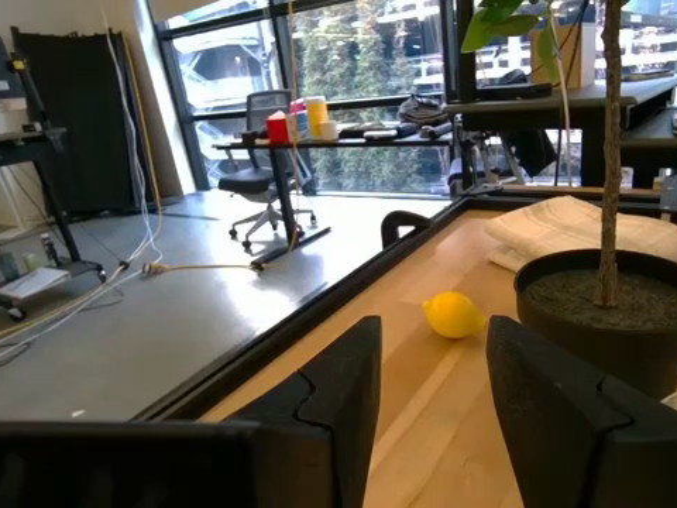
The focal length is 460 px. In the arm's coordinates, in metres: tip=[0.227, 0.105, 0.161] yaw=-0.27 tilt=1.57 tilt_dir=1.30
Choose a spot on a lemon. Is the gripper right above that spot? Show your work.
Lemon: pixel (452, 316)
Spot straight below the gripper: below the picture
Offset right in the picture ≈ 0.028 m
Offset up in the picture ≈ 0.280 m
Picture right, in the arm's axes = (cos(yaw), sin(yaw)) = (cos(-0.27), sin(-0.27)) = (0.964, -0.267)
Picture up, in the arm's axes = (-sin(yaw), cos(yaw)) = (0.267, 0.964)
Move = offset right × picture right + offset up × picture up = 0.028 × (0.964, -0.267) + 0.280 × (0.267, 0.964) = (0.102, 0.262) m
New position = tip + move = (0.227, 0.105) + (0.102, 0.262) = (0.329, 0.367) m
Distance to move = √(0.102² + 0.262²) = 0.281 m
Lined up (within 0.02 m)? 0.281 ≥ 0.02, so no
